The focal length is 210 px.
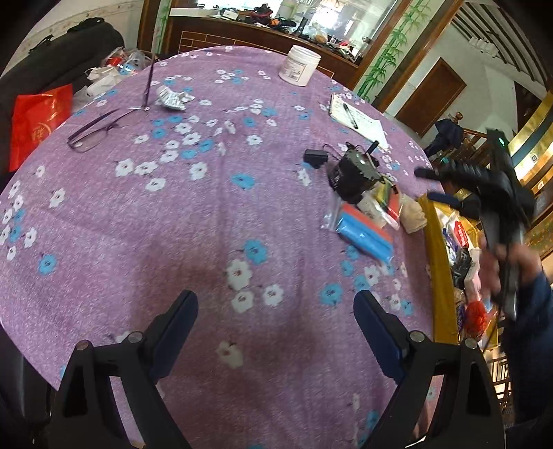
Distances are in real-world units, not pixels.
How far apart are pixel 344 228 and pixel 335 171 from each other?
0.09 metres

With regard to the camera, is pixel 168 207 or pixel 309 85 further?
pixel 309 85

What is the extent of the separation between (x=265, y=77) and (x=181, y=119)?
12.65 inches

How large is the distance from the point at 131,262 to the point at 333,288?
18.8 centimetres

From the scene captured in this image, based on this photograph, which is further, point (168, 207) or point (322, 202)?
point (322, 202)

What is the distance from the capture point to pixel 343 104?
512 millimetres

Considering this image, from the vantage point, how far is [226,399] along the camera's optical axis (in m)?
0.12

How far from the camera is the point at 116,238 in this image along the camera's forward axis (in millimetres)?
149

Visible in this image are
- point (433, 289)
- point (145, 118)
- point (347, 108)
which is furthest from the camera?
point (347, 108)

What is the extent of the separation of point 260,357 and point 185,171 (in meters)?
0.20

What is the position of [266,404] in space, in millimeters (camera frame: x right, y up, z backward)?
(-7, -131, -124)

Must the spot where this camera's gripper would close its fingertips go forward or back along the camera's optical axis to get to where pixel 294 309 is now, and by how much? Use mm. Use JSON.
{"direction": "forward", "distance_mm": 47}

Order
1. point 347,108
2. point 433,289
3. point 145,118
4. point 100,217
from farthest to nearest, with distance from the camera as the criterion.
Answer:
point 347,108, point 433,289, point 145,118, point 100,217

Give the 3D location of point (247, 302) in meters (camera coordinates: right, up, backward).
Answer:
(-0.024, -0.057, -0.167)

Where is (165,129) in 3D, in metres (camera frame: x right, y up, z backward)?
(-0.148, 0.141, -0.233)

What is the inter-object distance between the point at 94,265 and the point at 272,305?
16.0 cm

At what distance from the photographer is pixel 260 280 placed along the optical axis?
0.18 m

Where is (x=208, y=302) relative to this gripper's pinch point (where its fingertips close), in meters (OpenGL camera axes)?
(-0.053, -0.020, -0.025)

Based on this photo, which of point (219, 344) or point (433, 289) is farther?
point (433, 289)

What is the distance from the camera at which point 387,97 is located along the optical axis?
1.00m

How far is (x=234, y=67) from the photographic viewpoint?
16.39 inches

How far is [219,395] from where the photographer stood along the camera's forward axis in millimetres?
117

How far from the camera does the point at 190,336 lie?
13.6cm

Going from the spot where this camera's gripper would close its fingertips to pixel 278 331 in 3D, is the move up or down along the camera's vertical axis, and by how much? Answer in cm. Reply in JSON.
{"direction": "down", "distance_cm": 4.6}

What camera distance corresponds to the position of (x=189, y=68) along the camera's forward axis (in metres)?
0.34

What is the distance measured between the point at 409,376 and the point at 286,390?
0.400 feet

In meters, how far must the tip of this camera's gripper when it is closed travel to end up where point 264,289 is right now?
0.05
